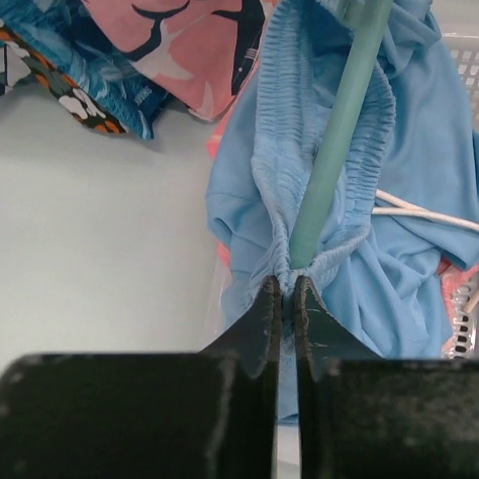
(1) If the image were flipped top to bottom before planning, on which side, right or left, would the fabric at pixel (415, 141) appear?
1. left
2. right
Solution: 2. right
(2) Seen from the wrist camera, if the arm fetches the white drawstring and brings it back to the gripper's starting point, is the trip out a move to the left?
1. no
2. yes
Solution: 1. no
